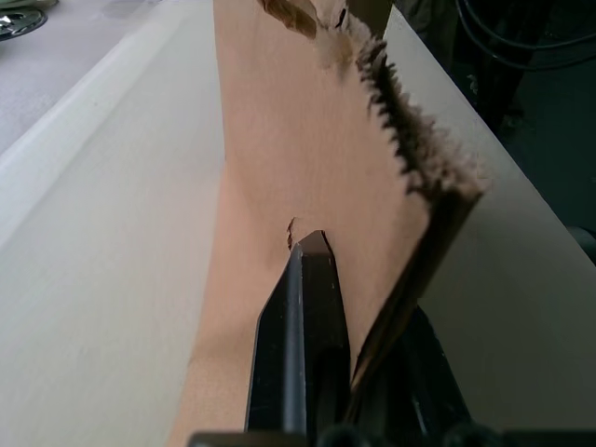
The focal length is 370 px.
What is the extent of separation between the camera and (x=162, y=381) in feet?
0.488

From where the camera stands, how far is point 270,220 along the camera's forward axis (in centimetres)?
13.3

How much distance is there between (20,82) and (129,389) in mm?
359

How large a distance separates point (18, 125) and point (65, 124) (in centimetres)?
4.5

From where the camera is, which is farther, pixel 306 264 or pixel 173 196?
pixel 173 196

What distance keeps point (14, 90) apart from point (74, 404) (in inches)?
13.27

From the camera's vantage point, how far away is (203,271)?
0.184m

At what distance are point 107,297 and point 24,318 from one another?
39 mm

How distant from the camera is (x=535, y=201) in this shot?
20.7cm

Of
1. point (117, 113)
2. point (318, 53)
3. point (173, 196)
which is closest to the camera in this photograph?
point (318, 53)

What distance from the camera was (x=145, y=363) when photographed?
0.154m

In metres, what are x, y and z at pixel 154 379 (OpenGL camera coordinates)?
(-0.059, -0.063, -0.149)

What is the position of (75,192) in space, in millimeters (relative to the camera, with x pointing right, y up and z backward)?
(-144, 22, -237)

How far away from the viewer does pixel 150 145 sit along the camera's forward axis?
0.263 metres

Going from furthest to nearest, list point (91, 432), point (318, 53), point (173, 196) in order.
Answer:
point (173, 196)
point (91, 432)
point (318, 53)

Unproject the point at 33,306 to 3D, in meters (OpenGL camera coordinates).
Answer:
(-0.129, -0.039, -0.176)

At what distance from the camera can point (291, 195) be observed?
10.6 centimetres

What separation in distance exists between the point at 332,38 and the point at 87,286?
17.4 cm

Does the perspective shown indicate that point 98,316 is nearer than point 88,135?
Yes

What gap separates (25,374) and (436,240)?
0.177m

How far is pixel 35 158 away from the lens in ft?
0.879

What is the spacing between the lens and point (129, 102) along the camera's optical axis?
0.308 m

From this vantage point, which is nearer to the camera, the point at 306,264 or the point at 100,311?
the point at 306,264
